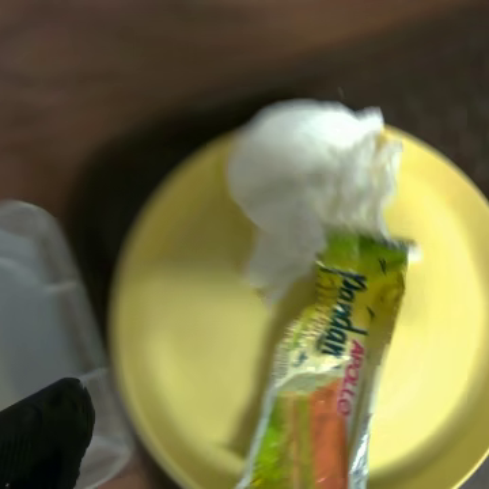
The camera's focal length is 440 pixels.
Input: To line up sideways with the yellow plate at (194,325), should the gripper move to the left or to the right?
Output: left
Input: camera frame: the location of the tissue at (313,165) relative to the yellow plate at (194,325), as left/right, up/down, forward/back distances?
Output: 2.2 inches right, 2.9 inches up, 0.6 inches back
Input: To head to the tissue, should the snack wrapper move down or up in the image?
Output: up
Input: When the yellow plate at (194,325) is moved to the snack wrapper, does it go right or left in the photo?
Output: right
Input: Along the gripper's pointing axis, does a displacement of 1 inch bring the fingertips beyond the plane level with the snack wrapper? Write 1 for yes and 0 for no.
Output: 0
